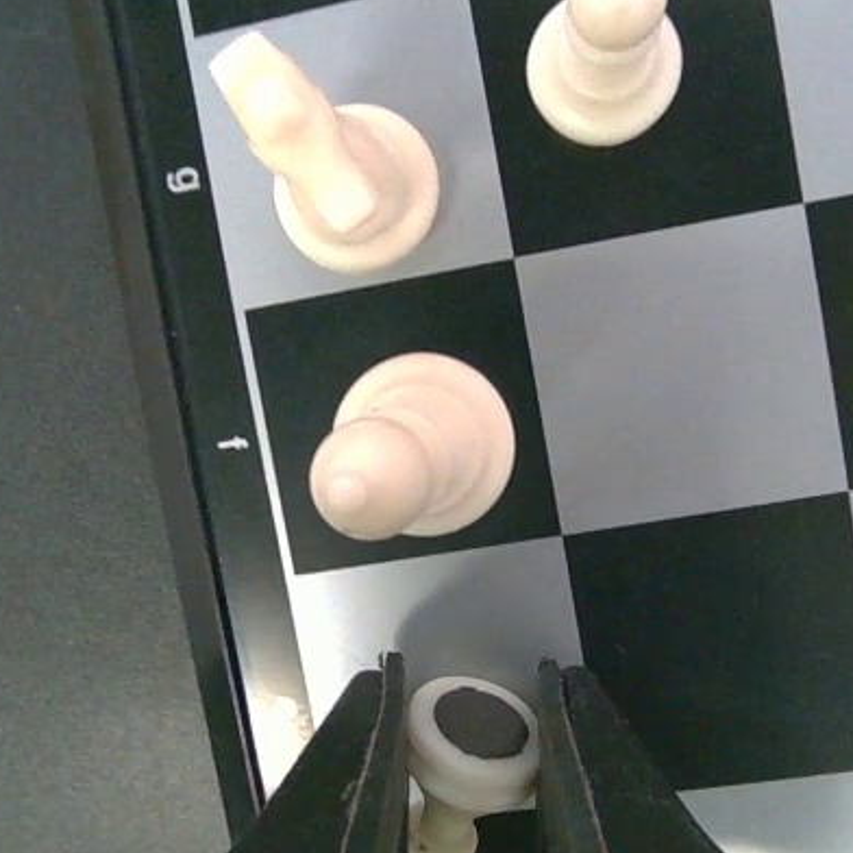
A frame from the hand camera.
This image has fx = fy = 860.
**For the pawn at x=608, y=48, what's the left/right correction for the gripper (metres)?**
0.011 to the right

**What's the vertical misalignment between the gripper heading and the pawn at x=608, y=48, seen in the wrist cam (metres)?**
0.068 up

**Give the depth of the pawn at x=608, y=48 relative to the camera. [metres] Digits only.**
0.074

